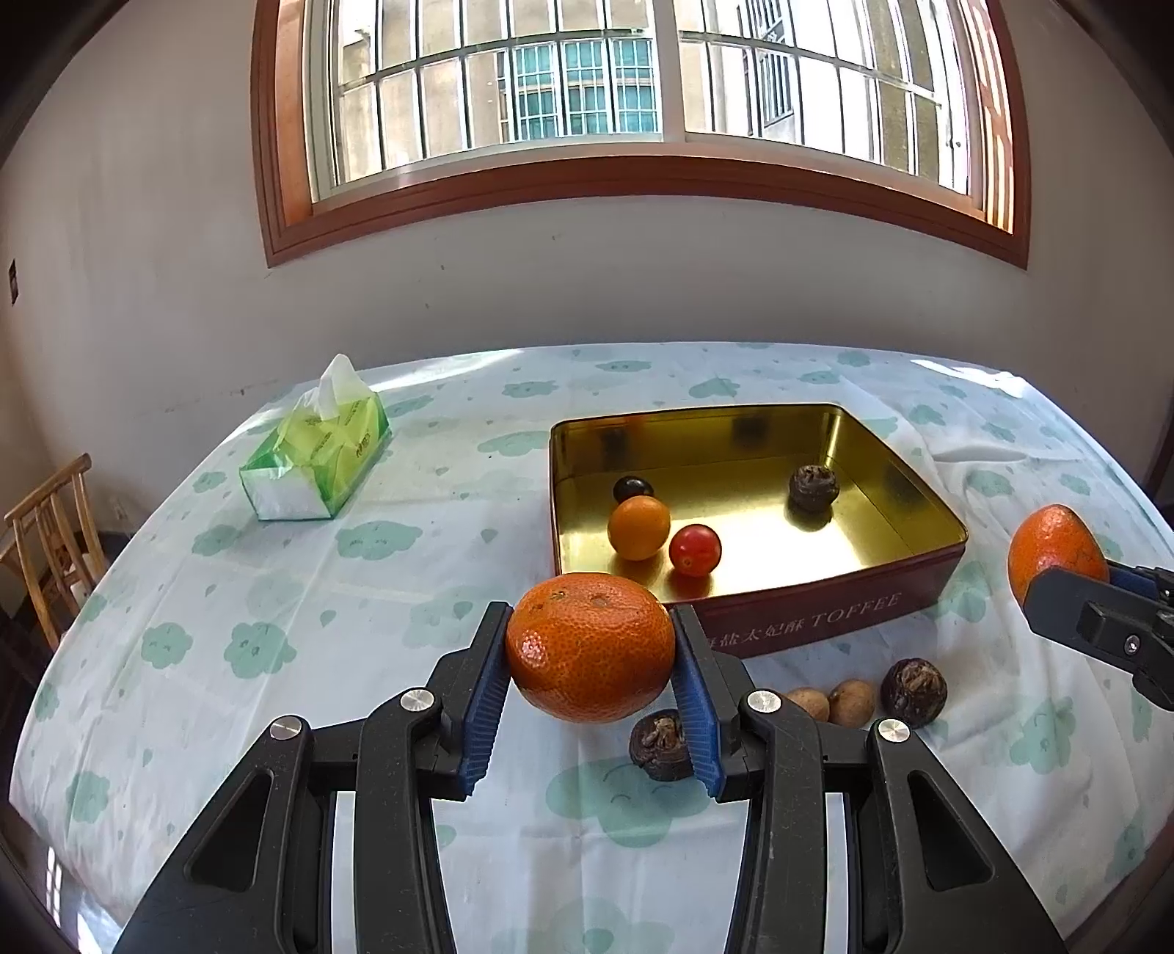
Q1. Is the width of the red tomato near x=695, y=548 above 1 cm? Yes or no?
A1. yes

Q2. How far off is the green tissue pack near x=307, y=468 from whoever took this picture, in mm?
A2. roughly 299 mm

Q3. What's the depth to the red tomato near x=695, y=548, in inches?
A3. roughly 9.5 in

